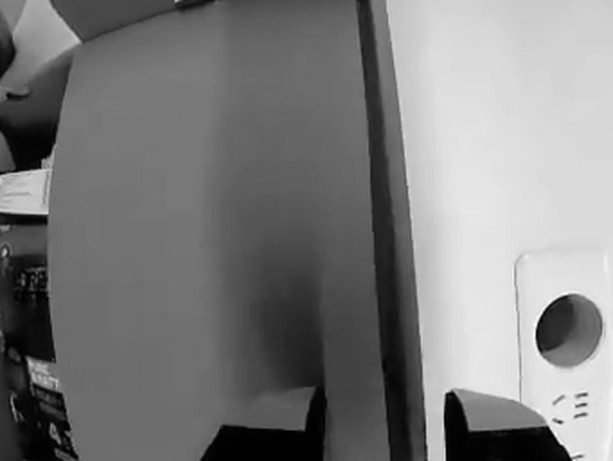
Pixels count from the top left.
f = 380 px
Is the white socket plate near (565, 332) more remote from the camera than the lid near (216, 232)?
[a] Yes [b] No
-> a
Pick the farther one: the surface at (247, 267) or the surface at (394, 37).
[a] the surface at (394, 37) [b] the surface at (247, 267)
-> a
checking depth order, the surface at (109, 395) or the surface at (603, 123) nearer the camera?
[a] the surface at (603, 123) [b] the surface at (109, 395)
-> b
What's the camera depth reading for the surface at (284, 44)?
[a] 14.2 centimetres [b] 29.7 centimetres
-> a
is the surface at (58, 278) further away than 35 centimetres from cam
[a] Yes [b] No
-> b
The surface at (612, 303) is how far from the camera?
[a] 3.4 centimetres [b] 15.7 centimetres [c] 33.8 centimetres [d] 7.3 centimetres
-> b
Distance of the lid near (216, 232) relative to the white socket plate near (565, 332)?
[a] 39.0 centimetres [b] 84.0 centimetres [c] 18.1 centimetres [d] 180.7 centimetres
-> c
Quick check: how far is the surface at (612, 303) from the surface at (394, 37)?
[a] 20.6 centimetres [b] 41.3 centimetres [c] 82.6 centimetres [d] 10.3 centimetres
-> a
